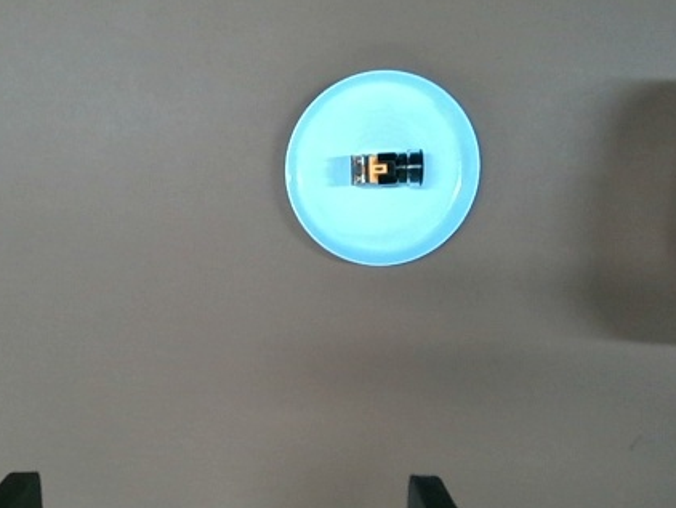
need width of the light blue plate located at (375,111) Roughly 0.186 metres.
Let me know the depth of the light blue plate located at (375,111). Roughly 0.598 metres.
